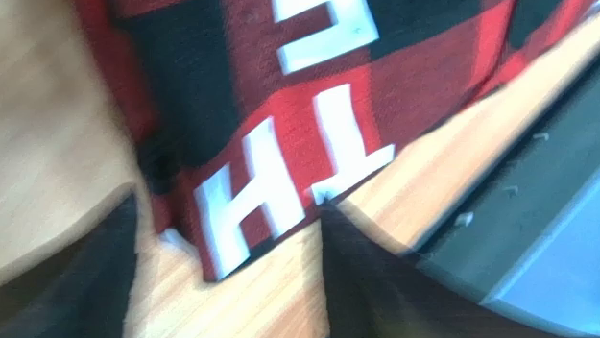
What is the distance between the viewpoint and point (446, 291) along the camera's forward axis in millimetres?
93

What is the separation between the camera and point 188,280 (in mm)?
235

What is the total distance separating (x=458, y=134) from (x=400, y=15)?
6.76 inches

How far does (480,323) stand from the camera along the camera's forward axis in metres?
0.077

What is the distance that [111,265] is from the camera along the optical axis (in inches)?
4.38

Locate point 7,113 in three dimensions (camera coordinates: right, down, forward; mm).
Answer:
(-74, -14, 150)

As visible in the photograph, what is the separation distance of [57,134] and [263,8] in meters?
0.069

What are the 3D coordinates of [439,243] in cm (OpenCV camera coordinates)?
(7.8, 4.2, 37.3)

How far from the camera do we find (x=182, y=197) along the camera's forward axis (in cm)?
14.8

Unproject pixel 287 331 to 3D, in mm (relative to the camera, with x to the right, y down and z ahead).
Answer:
(-7, 78, 307)

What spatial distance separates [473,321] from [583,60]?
1.141 feet

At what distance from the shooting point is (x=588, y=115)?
42.3cm

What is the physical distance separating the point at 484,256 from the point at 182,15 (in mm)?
341

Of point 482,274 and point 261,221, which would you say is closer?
point 261,221

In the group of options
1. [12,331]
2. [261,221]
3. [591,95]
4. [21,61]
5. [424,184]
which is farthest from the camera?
[591,95]

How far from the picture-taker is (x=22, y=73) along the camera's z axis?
14.7 cm

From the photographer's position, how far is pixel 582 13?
21.2 centimetres

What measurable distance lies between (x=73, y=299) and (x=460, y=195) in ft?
0.987

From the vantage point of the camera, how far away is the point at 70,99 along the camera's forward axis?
16.0 centimetres

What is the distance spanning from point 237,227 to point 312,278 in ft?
0.467

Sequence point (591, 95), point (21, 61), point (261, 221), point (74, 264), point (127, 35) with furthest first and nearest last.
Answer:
point (591, 95), point (261, 221), point (21, 61), point (127, 35), point (74, 264)

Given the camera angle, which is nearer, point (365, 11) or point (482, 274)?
point (365, 11)

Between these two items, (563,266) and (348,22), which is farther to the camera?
(563,266)
